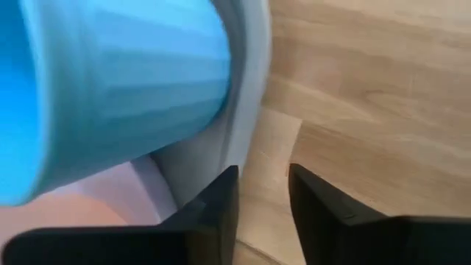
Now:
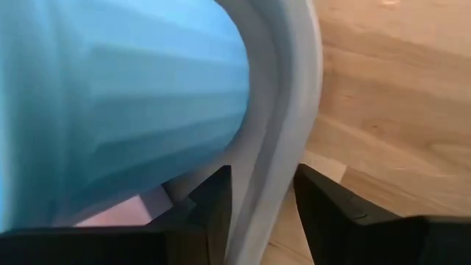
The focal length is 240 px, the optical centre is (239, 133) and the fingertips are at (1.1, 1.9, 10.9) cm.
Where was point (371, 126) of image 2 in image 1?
[319, 84]
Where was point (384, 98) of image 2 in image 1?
[327, 58]
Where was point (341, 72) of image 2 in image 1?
[292, 38]
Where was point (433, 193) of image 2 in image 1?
[370, 136]
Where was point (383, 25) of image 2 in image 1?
out of view
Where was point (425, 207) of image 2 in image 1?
[365, 149]
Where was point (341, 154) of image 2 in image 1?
[297, 110]
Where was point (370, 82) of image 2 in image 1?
[315, 45]
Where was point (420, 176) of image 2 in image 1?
[360, 123]
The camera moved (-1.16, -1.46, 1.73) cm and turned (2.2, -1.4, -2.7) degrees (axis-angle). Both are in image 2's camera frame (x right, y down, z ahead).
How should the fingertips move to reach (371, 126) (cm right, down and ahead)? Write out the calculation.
In image 1: (319, 84)
Lens distortion: small
Corrected for the turn = (319, 84) rotated by (-2.2, 1.4, 2.7) degrees = (327, 97)
Parallax in x = 327 - 371 = -44 px
Pixels from centre = 327 - 239 = 88 px
Depth = (focal length * move right - pixels from centre * move ahead) / parallax = (240 * (-1.16) - 88 * 1.73) / (-44) = (-278.4 - 152.24) / (-44) = -430.64 / (-44) = 9.8 cm
Right of the camera = (x - centre x) * depth / focal length = (371 - 239) * 9.8 / 240 = 5.4 cm
Down from the camera = (y - centre y) * depth / focal length = (126 - 133) * 9.8 / 240 = -0.3 cm
From the fingertips = (right, down, depth) - fingertips = (5.4, -0.3, 9.8) - (1.1, 1.9, 10.9) = (4.3, -2.2, -1.1) cm
Between the fingers? no
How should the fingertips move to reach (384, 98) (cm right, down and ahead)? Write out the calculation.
In image 1: (327, 58)
Lens distortion: small
Corrected for the turn = (327, 58) rotated by (-2.2, 1.4, 2.7) degrees = (336, 72)
Parallax in x = 336 - 384 = -48 px
Pixels from centre = 336 - 239 = 97 px
Depth = (focal length * move right - pixels from centre * move ahead) / parallax = (240 * (-1.16) - 97 * 1.73) / (-48) = (-278.4 - 167.81) / (-48) = -446.21 / (-48) = 9.3 cm
Right of the camera = (x - centre x) * depth / focal length = (384 - 239) * 9.3 / 240 = 5.6 cm
Down from the camera = (y - centre y) * depth / focal length = (98 - 133) * 9.3 / 240 = -1.4 cm
From the fingertips = (right, down, depth) - fingertips = (5.6, -1.4, 9.3) - (1.1, 1.9, 10.9) = (4.5, -3.3, -1.6) cm
Between the fingers? no
